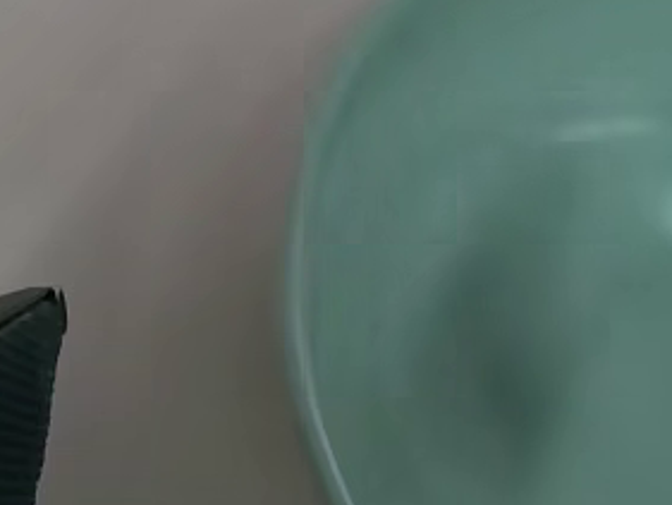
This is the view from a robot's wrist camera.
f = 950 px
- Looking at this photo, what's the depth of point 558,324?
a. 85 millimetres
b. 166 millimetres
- b.
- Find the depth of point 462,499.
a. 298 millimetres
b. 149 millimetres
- b.
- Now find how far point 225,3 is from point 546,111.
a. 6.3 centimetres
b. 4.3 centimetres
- a.
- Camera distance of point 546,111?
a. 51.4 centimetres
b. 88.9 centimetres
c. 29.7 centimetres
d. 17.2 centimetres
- d.
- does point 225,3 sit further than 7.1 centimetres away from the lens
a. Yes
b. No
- a.
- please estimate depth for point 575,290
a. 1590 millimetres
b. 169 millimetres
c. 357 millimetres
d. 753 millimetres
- b.
